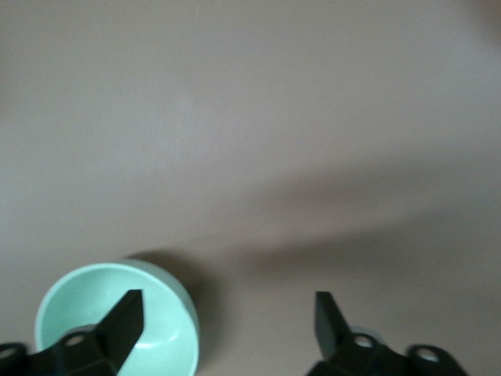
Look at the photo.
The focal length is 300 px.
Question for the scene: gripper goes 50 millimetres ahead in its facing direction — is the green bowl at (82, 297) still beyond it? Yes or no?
yes

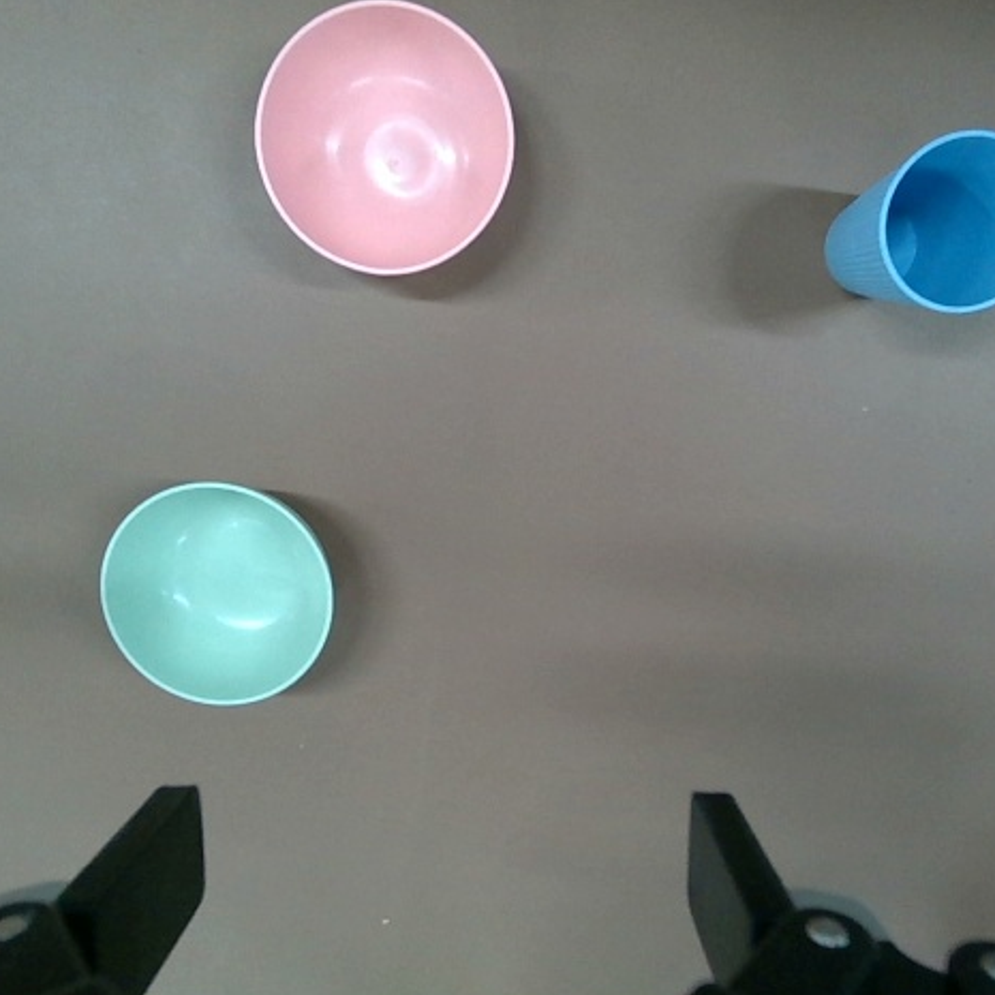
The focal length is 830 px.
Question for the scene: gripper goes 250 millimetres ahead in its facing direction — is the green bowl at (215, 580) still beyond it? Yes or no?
yes

